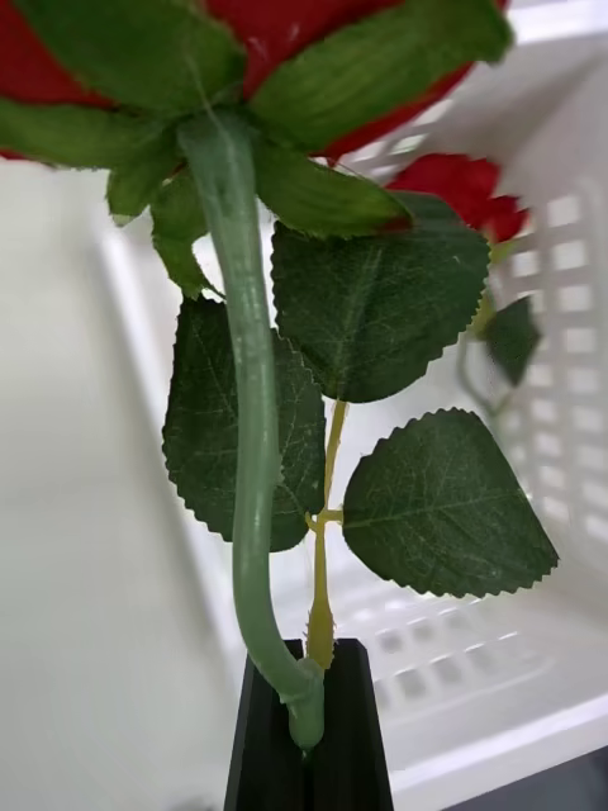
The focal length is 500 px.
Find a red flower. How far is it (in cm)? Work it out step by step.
Pixel: (468, 186)
Endpoints: (415, 162), (526, 219)
Apparent size = √((526 − 415)² + (219 − 162)²) = 125 px
Real size ≈ 7.9 cm
Distance = focal length × real size / apparent size = 500 × 7.9 / 125 = 31.6 cm
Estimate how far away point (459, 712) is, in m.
0.303
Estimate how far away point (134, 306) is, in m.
0.289
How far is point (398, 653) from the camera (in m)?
0.351
